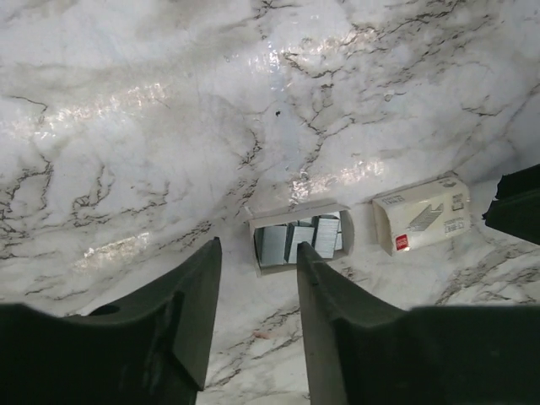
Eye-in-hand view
Which has the larger distance to the camera, the spot at 265,334 or the spot at 180,359?
(A) the spot at 265,334
(B) the spot at 180,359
(A)
closer one? the spot at 192,21 / the spot at 467,164
(A) the spot at 467,164
(B) the spot at 192,21
(B)
Of the spot at 340,284 and the spot at 396,217, which has the smaller depth?
(A) the spot at 340,284
(B) the spot at 396,217
(A)
